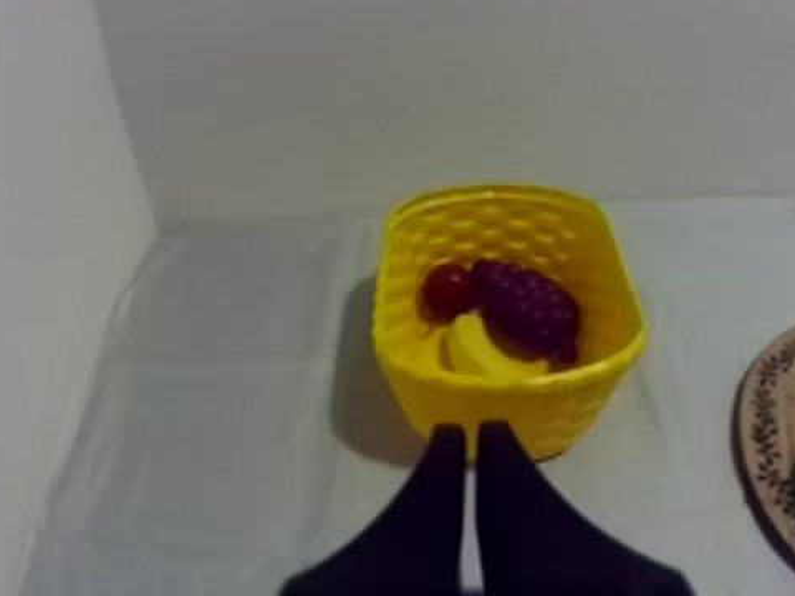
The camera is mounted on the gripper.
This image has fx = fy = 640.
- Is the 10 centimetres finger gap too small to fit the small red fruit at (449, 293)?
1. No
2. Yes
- 1
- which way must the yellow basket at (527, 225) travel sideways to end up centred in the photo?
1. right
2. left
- 2
